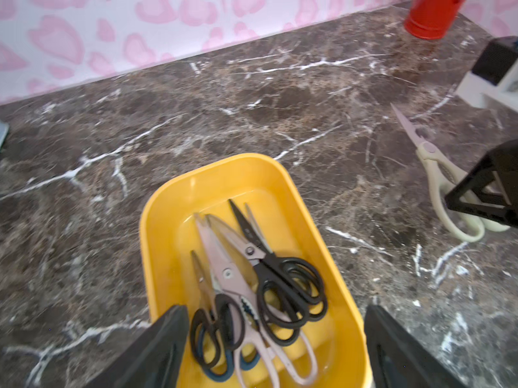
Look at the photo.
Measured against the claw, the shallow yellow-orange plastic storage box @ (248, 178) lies left.
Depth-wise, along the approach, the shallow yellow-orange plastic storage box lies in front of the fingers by 0.202 metres.
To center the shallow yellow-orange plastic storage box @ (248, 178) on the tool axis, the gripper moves 0.036 metres to the left and 0.026 metres down.
